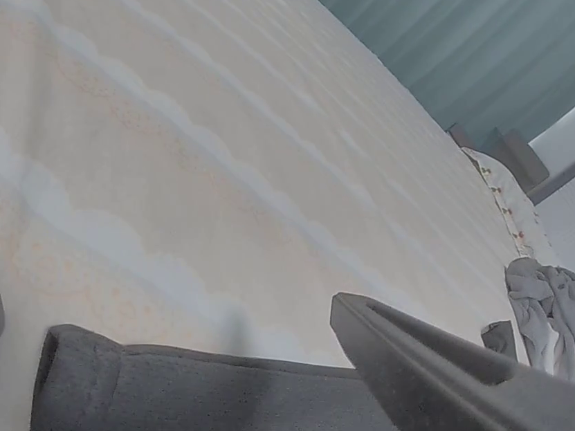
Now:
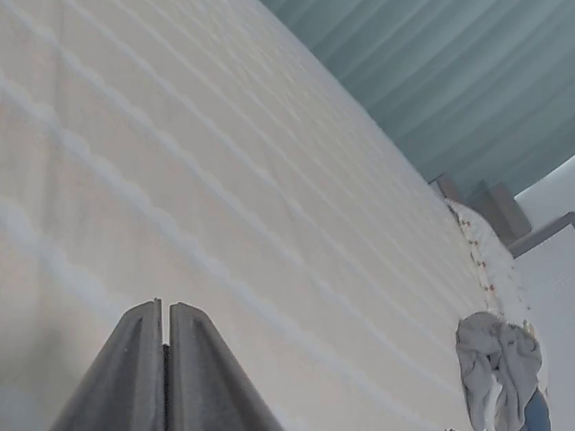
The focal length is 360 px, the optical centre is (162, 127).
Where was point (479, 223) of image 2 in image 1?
[500, 170]
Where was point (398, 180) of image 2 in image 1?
[423, 125]
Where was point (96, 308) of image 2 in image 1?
[131, 277]
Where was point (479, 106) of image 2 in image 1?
[489, 51]
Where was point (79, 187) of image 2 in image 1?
[84, 93]
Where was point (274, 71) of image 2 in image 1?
[289, 5]
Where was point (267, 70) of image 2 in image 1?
[283, 3]
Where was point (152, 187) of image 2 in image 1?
[187, 101]
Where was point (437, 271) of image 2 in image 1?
[477, 216]
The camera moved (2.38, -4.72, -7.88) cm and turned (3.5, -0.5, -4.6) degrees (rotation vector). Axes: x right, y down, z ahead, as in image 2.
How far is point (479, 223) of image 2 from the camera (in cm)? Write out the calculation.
Same point in image 1: (500, 170)
Lens distortion: too large to triangulate
Estimated depth: about 104.5 cm
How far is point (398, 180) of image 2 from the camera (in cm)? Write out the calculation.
Same point in image 1: (423, 125)
Lens distortion: too large to triangulate
Estimated depth: about 82.6 cm
